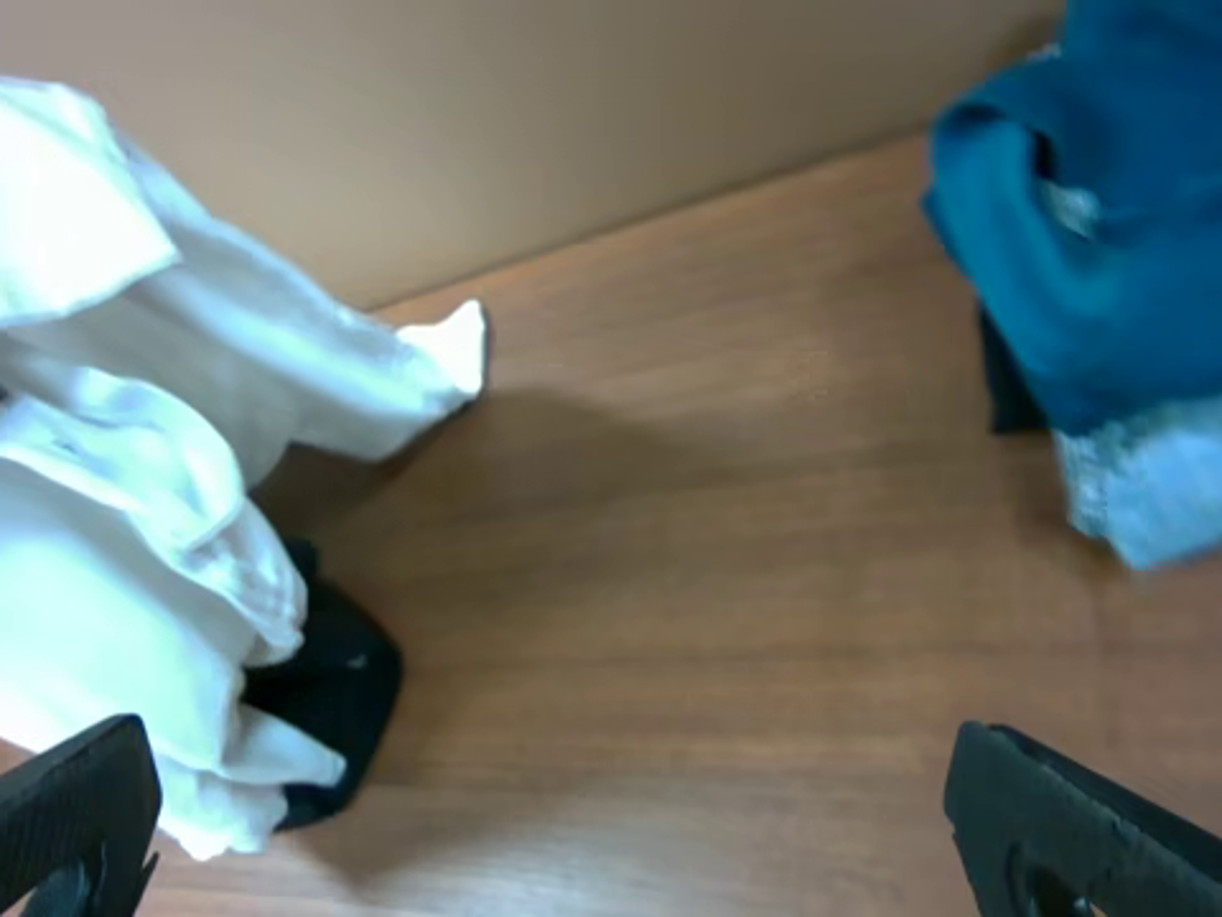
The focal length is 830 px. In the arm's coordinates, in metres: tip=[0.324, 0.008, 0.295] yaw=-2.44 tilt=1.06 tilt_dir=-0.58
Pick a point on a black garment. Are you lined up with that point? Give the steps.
Black garment: at (327, 691)
Spot straight below the gripper: (931, 913)
Gap right in the image ~ -0.320 m
Gap up in the image ~ 0.126 m
Image right, in the arm's axes = (cos(yaw), sin(yaw)) = (cos(-2.44), sin(-2.44)) = (-0.764, -0.645)
Image up, in the arm's axes = (-sin(yaw), cos(yaw)) = (0.645, -0.764)
Move = gap right * image right + gap up * image up = -0.320 * (-0.764, -0.645) + 0.126 * (0.645, -0.764) = (0.326, 0.110) m
Target = tip + move = (0.324, 0.008) + (0.326, 0.110) = (0.650, 0.118) m
Distance to move = sqrt(0.326**2 + 0.110**2) = 0.344 m
Lined up (within 0.02 m)? 0.344 >= 0.02, so no
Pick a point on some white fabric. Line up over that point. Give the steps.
White fabric: at (82, 518)
Spot straight below the gripper: (931, 913)
Gap right in the image ~ -0.285 m
Gap up in the image ~ 0.144 m
Image right, in the arm's axes = (cos(yaw), sin(yaw)) = (cos(-2.44), sin(-2.44)) = (-0.764, -0.645)
Image up, in the arm's axes = (-sin(yaw), cos(yaw)) = (0.645, -0.764)
Move = gap right * image right + gap up * image up = -0.285 * (-0.764, -0.645) + 0.144 * (0.645, -0.764) = (0.311, 0.074) m
Target = tip + move = (0.324, 0.008) + (0.311, 0.074) = (0.635, 0.082) m
Distance to move = sqrt(0.311**2 + 0.074**2) = 0.320 m
Lined up already (within 0.02 m)? 0.320 >= 0.02, so no
